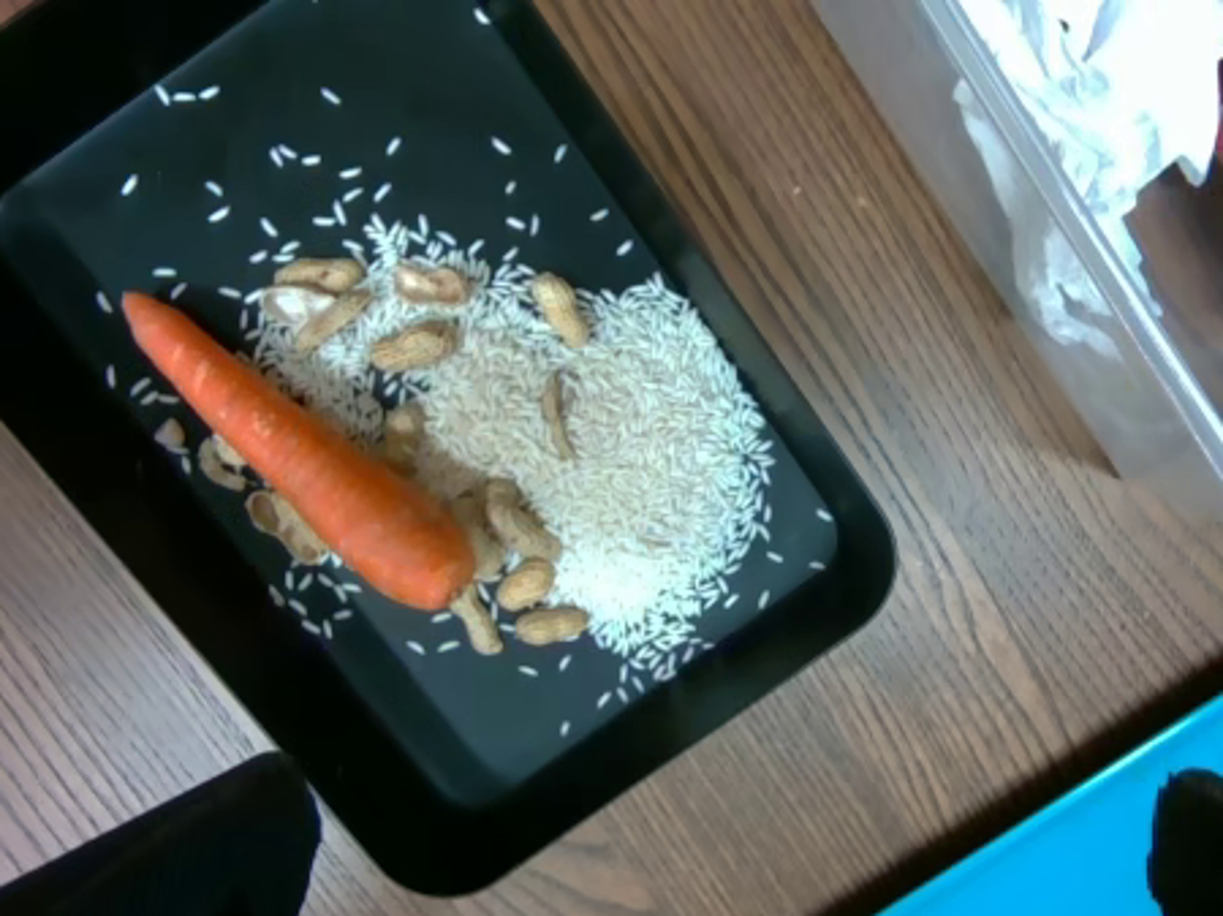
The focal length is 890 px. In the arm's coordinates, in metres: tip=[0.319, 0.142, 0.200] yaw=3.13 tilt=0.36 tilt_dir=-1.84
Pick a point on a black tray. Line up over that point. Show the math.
Black tray: pixel (447, 805)
Going straight down, the gripper lands at: (678, 528)
Offset right in the image ≈ -0.081 m
Offset up in the image ≈ -0.098 m
Image right, in the arm's axes = (cos(yaw), sin(yaw)) = (cos(3.13), sin(3.13)) = (-1.000, 0.012)
Image up, in the arm's axes = (-sin(yaw), cos(yaw)) = (-0.012, -1.000)
Move = offset right × image right + offset up × image up = -0.081 × (-1.000, 0.012) + (-0.098) × (-0.012, -1.000) = (0.082, 0.097) m
Goal = tip + move = (0.319, 0.142) + (0.082, 0.097) = (0.401, 0.239) m
Length of the move = √(0.082² + 0.097²) = 0.127 m
Lined up before the move (within 0.02 m)? 0.127 ≥ 0.02, so no
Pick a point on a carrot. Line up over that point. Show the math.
Carrot: pixel (387, 528)
Going straight down, the gripper lands at: (678, 528)
Offset right in the image ≈ -0.087 m
Offset up in the image ≈ 0.004 m
Image right, in the arm's axes = (cos(yaw), sin(yaw)) = (cos(3.13), sin(3.13)) = (-1.000, 0.012)
Image up, in the arm's axes = (-sin(yaw), cos(yaw)) = (-0.012, -1.000)
Move = offset right × image right + offset up × image up = -0.087 × (-1.000, 0.012) + 0.004 × (-0.012, -1.000) = (0.087, -0.005) m
Goal = tip + move = (0.319, 0.142) + (0.087, -0.005) = (0.406, 0.137) m
Length of the move = √(0.087² + (-0.005)²) = 0.087 m
Lined up before the move (within 0.02 m)? 0.087 ≥ 0.02, so no
